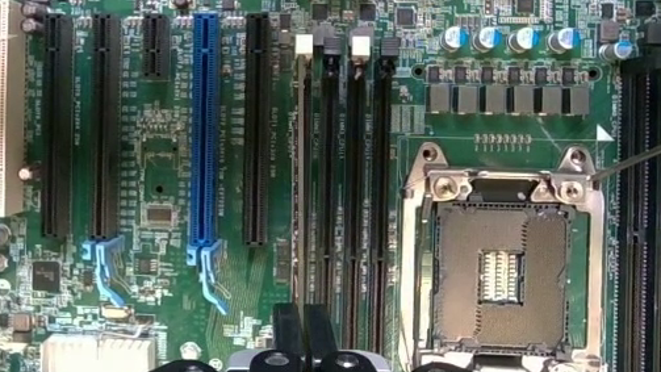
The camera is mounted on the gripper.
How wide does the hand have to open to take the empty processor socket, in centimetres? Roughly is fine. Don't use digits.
five centimetres

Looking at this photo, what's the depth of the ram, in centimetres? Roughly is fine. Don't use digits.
twenty centimetres

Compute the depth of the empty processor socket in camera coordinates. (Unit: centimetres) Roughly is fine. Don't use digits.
twenty centimetres

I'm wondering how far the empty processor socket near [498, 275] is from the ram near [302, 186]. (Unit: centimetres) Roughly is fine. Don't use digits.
eight centimetres

